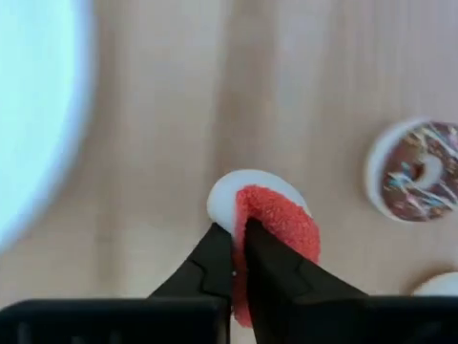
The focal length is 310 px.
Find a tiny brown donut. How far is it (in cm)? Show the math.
Position in the image: (422, 158)
Endpoints: (421, 119), (421, 221)
Apparent span = 221 − 119 = 102 px
True span ≈ 4.7 cm
Distance from the camera = focal length × true span ÷ apparent span = 310 × 4.7 ÷ 102 = 14.3 cm
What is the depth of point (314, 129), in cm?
15.0
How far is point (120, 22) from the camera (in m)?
0.131
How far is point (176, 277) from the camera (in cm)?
6.6
